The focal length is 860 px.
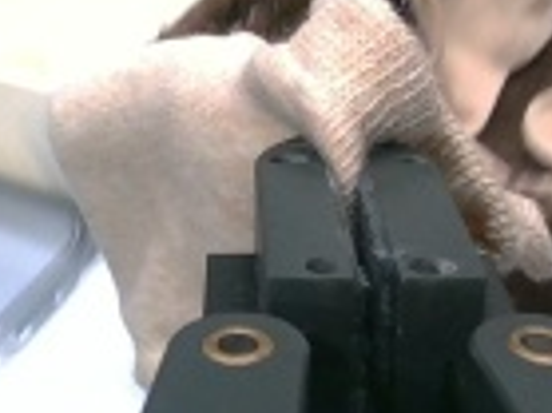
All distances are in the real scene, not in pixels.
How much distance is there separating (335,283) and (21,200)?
352 millimetres

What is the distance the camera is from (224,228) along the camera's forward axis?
140mm

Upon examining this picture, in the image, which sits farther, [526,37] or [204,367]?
[526,37]

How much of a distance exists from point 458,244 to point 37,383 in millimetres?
272

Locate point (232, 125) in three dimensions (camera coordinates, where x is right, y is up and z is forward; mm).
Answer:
(-7, 12, 129)

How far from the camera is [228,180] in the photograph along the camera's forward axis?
13.5 cm

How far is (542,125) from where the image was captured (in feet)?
1.130

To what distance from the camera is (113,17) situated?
1.581ft

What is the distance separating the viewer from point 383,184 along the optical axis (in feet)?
0.324

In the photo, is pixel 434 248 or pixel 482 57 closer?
pixel 434 248

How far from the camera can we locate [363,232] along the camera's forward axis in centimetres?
9.4

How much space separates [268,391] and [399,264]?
0.067 feet

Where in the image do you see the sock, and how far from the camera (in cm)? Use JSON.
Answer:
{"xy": [224, 152], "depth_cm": 13.3}

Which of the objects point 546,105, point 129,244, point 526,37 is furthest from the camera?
point 526,37

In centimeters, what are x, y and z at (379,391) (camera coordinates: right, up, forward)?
(1.0, -1.8, 8.5)

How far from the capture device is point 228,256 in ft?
0.317

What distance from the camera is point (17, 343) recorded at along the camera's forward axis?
340 millimetres
